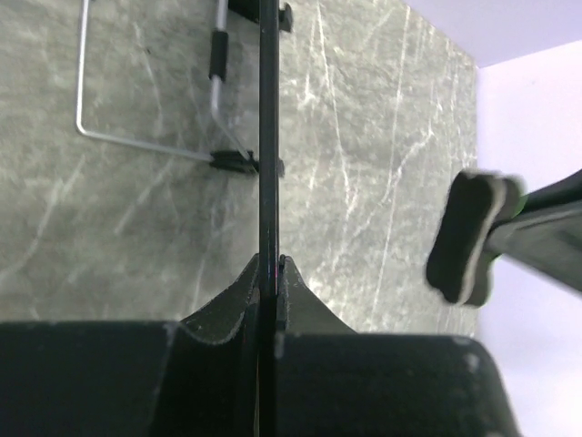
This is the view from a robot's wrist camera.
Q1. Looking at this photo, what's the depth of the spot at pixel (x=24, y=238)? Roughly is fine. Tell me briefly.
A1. Looking through the camera, the spot at pixel (x=24, y=238) is about 22 centimeters away.

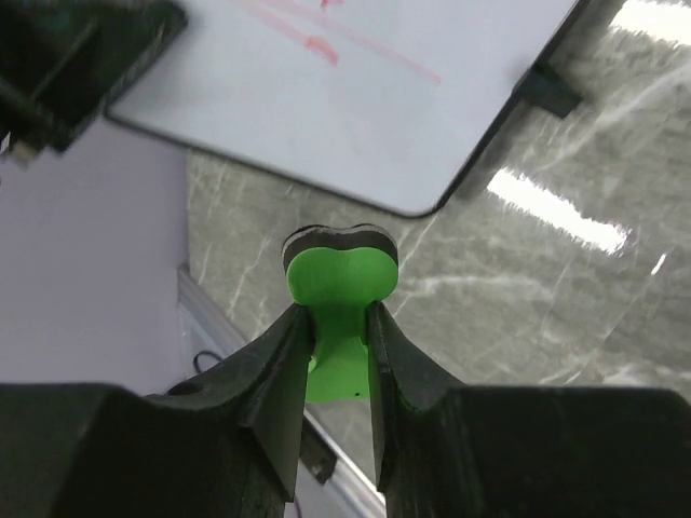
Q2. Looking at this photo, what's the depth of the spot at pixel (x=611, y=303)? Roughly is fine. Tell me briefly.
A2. Looking through the camera, the spot at pixel (x=611, y=303) is about 23 centimeters away.

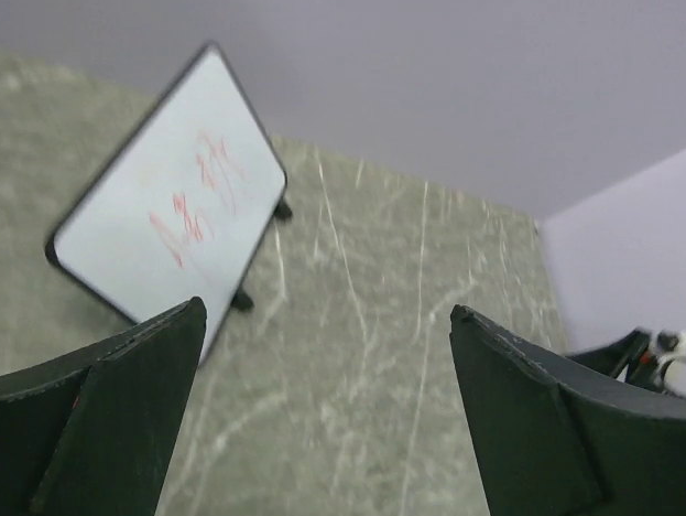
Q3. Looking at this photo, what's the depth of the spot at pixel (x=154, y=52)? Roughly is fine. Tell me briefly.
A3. Looking through the camera, the spot at pixel (x=154, y=52) is about 53 centimeters away.

